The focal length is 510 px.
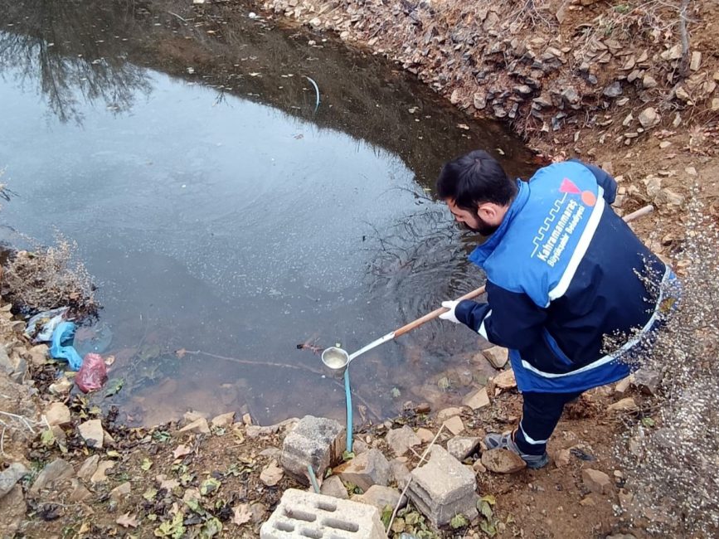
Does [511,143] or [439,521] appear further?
[511,143]

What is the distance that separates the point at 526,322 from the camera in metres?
1.96

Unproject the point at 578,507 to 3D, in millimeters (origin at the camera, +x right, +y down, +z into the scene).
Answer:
(1066, 1160, 2492)

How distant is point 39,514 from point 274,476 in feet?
3.64

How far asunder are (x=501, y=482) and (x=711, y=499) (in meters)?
1.07

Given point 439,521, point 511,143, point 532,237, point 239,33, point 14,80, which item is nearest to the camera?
point 532,237

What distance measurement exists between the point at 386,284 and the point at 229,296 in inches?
51.5

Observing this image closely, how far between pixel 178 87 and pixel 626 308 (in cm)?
702

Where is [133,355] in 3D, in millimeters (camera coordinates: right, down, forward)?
(-1650, 626, 3763)

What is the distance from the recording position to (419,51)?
300 inches

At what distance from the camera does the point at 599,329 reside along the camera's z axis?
78.8 inches

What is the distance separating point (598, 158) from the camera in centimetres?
542

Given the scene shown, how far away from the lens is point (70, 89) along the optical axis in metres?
7.27

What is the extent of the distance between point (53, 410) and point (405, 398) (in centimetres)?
224

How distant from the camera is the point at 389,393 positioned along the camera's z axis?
356 cm

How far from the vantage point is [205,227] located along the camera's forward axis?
4890 mm

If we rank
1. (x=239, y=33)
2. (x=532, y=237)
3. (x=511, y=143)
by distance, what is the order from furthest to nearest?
(x=239, y=33) → (x=511, y=143) → (x=532, y=237)

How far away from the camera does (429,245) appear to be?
15.4ft

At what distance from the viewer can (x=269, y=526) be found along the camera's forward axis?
2.08 meters

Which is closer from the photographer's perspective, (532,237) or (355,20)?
(532,237)

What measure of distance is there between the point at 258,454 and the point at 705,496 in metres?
2.13

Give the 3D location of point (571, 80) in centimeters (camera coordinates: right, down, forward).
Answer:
(239, -213, 576)
